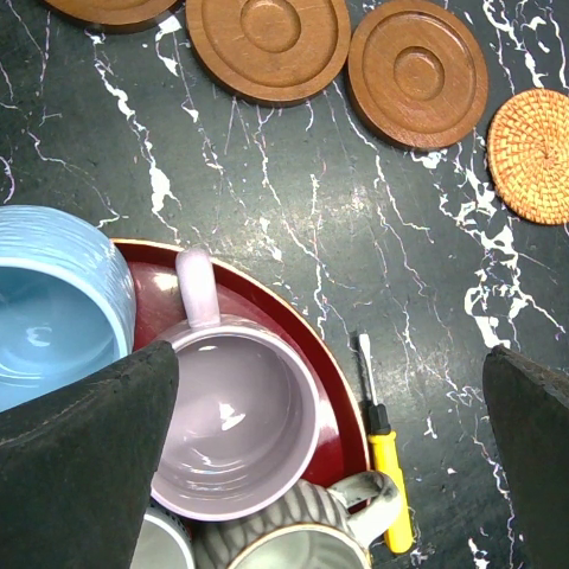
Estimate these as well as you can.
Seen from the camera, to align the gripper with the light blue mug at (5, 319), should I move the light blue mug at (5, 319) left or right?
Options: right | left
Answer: right
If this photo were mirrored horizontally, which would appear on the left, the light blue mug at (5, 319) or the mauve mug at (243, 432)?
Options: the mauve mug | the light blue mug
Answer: the mauve mug
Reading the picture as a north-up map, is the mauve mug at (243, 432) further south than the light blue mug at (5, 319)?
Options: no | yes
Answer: yes
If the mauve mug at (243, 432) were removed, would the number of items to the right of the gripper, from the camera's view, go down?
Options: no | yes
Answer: no
